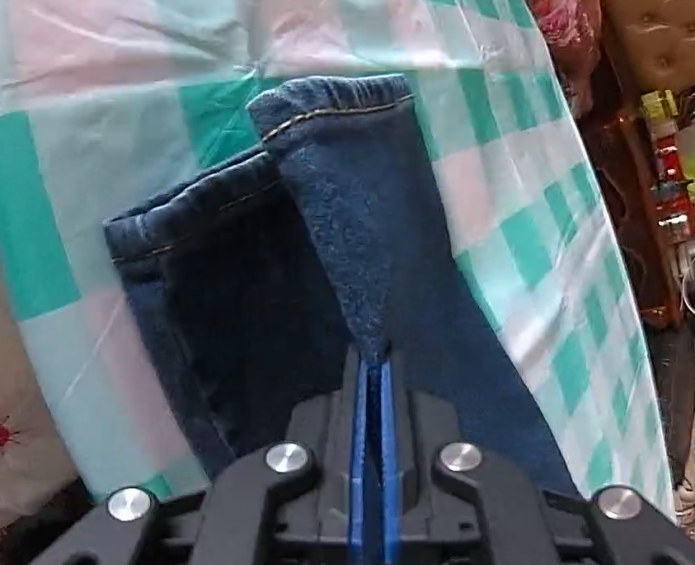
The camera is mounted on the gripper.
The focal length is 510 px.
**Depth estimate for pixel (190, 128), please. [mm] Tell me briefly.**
The z-distance from the camera to pixel (190, 128) is 161mm.

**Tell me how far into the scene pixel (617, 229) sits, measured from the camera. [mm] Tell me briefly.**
The z-distance from the camera to pixel (617, 229) is 1076mm.

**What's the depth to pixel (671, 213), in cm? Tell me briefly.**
Along the camera's viewing axis, pixel (671, 213) is 112.1cm out.

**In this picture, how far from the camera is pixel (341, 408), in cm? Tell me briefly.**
Seen from the camera, pixel (341, 408) lies at a depth of 9.5cm.

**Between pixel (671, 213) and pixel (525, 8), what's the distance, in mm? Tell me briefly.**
The actual distance between pixel (671, 213) and pixel (525, 8) is close to 894mm.

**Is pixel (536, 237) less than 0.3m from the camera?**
no

